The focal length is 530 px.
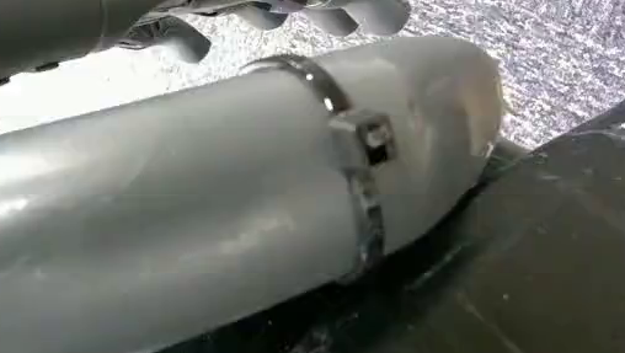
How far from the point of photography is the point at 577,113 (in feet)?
1.733

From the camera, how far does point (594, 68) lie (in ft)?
1.704

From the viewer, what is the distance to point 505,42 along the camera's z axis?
0.572 m

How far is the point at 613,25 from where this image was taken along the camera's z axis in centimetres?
50.9

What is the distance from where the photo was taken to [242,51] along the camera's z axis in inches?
32.47

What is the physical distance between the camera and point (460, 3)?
60.3cm

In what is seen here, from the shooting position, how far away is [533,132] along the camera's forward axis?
0.555m
